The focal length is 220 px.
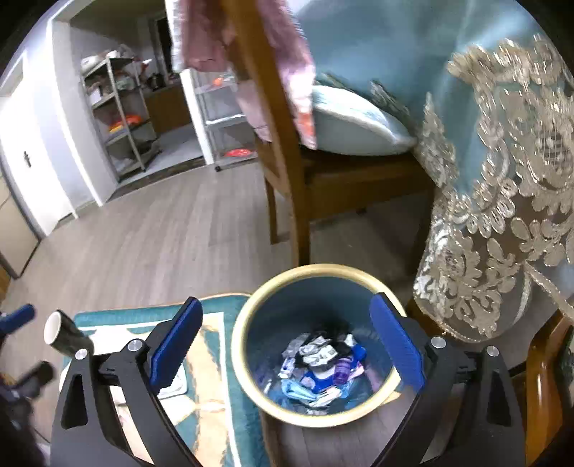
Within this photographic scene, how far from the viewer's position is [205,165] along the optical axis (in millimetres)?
1489

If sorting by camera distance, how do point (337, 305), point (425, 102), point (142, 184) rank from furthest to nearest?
point (142, 184) > point (337, 305) > point (425, 102)

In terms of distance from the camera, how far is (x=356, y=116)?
199 millimetres

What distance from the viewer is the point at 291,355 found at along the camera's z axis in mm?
460

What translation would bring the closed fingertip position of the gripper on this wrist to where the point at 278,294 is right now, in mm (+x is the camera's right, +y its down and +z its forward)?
(-16, 62, 240)

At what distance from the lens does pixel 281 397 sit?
1.197ft

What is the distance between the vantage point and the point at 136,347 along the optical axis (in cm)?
6.1

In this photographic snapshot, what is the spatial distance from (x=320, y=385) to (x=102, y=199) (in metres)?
2.124

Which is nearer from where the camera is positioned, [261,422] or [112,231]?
[261,422]

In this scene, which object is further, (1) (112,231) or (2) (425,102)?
(1) (112,231)

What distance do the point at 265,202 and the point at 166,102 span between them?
2824mm

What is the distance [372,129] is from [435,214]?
15.8 cm

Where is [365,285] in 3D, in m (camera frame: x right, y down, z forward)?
(0.128, 0.080, 0.343)

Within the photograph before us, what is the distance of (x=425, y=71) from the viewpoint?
159mm

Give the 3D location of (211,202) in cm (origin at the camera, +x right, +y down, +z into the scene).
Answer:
(-39.9, -17.9, 109.1)

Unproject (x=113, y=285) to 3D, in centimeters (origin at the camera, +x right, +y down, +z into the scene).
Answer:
(-79.0, 21.6, 75.1)

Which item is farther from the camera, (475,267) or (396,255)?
(396,255)

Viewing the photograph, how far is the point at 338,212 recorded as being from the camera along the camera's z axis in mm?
366

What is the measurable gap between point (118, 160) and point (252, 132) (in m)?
1.558

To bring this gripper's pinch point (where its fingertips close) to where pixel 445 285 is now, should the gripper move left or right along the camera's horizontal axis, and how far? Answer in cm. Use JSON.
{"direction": "right", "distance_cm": 17.8}

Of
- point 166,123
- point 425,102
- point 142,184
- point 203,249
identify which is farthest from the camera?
point 166,123

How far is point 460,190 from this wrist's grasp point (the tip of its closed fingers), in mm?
181

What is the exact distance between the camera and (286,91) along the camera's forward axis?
20.9 cm

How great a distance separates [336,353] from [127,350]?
408mm

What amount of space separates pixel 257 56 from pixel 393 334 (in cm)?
26.4

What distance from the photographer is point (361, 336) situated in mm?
426

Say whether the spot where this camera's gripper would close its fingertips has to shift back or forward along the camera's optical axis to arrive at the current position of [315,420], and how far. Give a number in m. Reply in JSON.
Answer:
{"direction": "forward", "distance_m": 0.070}
